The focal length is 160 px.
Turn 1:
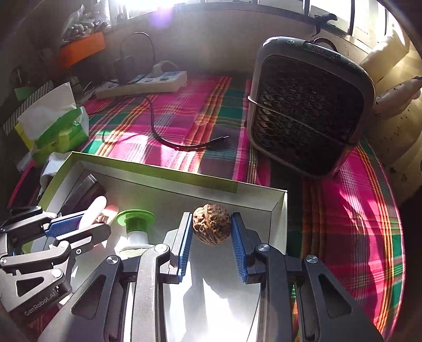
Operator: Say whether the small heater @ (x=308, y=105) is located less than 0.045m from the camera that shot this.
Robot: No
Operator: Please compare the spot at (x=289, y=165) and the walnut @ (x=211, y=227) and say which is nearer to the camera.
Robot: walnut @ (x=211, y=227)
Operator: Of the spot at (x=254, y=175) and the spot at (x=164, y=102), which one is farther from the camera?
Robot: spot at (x=164, y=102)
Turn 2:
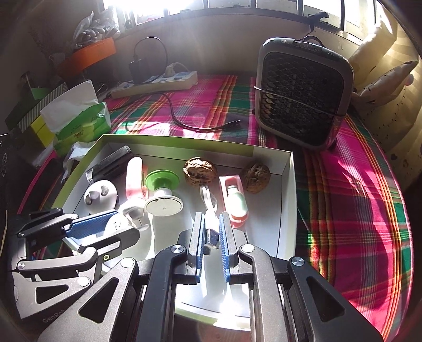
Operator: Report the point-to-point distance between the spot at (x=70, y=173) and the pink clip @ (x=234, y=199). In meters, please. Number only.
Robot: 0.251
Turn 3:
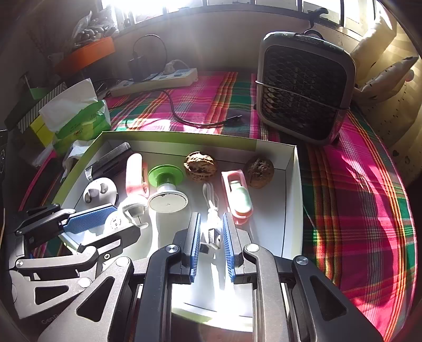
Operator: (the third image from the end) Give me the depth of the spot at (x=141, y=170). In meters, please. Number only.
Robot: 0.137
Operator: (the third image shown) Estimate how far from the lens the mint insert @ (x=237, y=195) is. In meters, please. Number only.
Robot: 0.123
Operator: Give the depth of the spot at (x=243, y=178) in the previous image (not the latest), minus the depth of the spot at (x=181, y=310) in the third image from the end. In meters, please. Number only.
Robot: 0.055
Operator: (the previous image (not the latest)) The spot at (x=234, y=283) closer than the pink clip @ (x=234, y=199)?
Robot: Yes
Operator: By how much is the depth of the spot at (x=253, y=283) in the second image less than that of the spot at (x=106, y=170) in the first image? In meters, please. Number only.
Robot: 0.100
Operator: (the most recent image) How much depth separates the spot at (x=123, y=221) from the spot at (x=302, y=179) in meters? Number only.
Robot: 0.031
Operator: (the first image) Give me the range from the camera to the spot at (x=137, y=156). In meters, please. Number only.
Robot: 0.183
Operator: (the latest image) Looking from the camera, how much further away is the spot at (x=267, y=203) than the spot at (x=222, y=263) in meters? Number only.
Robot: 0.026
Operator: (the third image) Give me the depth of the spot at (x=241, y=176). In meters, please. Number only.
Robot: 0.135
